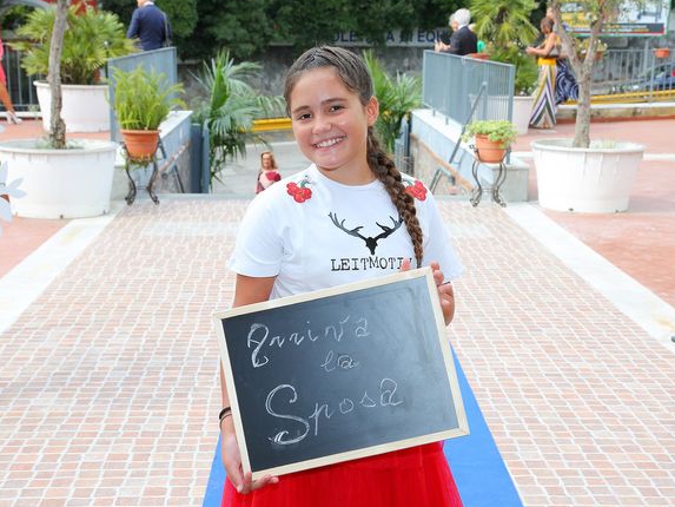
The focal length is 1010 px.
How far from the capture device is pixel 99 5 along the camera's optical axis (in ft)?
92.8

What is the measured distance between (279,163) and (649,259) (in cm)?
1221

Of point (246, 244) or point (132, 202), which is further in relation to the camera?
point (132, 202)

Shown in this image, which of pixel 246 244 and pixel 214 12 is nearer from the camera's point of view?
pixel 246 244

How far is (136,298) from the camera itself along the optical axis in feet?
23.0

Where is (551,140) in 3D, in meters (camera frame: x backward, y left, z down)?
(-10.92, -2.32, -1.22)

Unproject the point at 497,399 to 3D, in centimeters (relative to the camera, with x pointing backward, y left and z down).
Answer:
(-516, -82, 75)

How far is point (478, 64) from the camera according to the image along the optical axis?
12768 millimetres

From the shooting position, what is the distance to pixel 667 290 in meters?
7.37

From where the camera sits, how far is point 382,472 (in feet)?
7.76

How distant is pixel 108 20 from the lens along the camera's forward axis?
15.3 meters

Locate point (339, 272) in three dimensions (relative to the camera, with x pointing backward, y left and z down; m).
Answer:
(-2.36, -0.01, 0.05)

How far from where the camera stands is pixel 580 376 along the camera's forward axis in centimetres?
551

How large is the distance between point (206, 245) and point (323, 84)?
255 inches

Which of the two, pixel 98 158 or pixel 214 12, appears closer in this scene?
pixel 98 158

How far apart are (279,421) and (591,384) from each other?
11.4ft

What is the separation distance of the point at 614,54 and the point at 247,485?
28384mm

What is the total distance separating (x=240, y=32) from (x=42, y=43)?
47.9 ft

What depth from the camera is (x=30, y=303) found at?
22.5 feet

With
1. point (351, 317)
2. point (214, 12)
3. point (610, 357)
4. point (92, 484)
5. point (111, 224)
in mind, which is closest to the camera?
point (351, 317)

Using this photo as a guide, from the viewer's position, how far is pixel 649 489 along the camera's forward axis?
415cm

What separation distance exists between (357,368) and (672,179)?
36.5ft

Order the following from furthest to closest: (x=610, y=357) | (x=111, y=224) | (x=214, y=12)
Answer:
(x=214, y=12) > (x=111, y=224) > (x=610, y=357)
